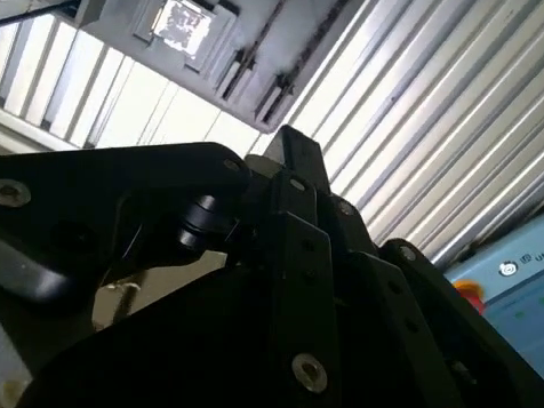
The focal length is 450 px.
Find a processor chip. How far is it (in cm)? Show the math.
Pixel: (182, 23)
Edges: (159, 13), (204, 36)
Span in the image = √((204 − 159)² + (36 − 13)²) = 51 px
Real span ≈ 3.5 cm
Distance = focal length × real span / span in the image = 450 × 3.5 / 51 = 30.9 cm
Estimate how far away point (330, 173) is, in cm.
40.2
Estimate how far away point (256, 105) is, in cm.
36.0
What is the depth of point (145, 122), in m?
0.382
